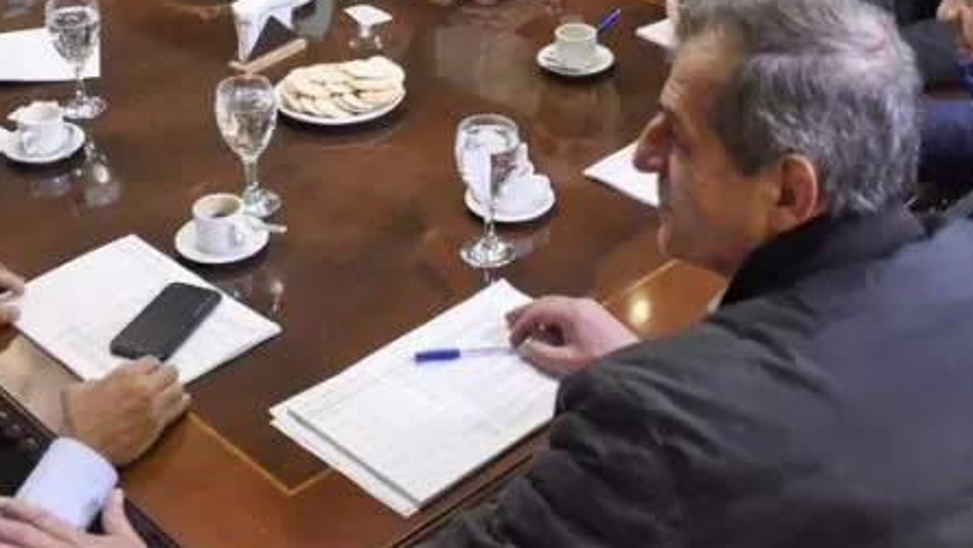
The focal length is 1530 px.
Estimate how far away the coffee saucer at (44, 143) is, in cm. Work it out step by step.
Edges: (3, 153), (87, 138)
True size across the view ≈ 10.9 cm
Size in pixels = sqrt((87 - 3)^2 + (153 - 138)^2) = 85 px
Depth = focal length * true size / size in pixels = 1530 * 10.9 / 85 = 196.2 cm
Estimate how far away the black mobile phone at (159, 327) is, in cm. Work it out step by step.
Edges: (127, 360), (203, 285)
True size across the view ≈ 11.0 cm
Size in pixels = sqrt((203 - 127)^2 + (360 - 285)^2) = 107 px
Depth = focal length * true size / size in pixels = 1530 * 11.0 / 107 = 157.3 cm
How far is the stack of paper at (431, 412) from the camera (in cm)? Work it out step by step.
Edges: (284, 435), (529, 298)
True size across the view ≈ 26.9 cm
Size in pixels = sqrt((529 - 284)^2 + (435 - 298)^2) = 281 px
Depth = focal length * true size / size in pixels = 1530 * 26.9 / 281 = 146.5 cm
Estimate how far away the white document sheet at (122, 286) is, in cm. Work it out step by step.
Edges: (15, 323), (278, 332)
True size across the view ≈ 28.1 cm
Size in pixels = sqrt((278 - 15)^2 + (332 - 323)^2) = 263 px
Depth = focal length * true size / size in pixels = 1530 * 28.1 / 263 = 163.5 cm
